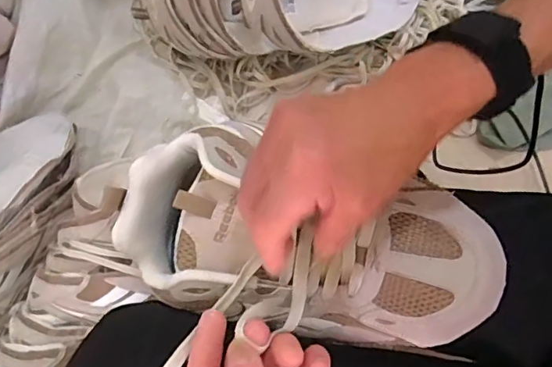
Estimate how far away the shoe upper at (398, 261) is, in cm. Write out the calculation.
Edges: (123, 197), (506, 281)
Actual size: about 24.6 cm
Apparent size = sqrt((506 - 123)^2 + (281 - 197)^2) = 392 px
Focal length: about 490 px
Depth = focal length * actual size / apparent size = 490 * 24.6 / 392 = 30.8 cm
